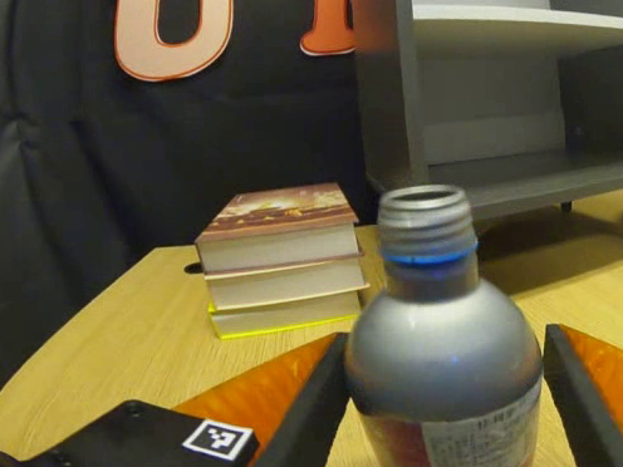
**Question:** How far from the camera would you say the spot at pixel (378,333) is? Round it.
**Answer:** Around 12 cm.

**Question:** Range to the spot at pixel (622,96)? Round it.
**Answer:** Around 39 cm.

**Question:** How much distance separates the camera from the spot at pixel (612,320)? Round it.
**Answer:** Around 30 cm.

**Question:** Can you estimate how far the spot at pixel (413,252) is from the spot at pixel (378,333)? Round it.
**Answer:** Around 3 cm.

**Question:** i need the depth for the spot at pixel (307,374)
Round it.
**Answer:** Around 13 cm.

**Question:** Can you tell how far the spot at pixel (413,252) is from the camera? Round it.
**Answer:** Around 10 cm.

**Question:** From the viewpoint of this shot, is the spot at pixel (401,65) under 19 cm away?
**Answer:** No.

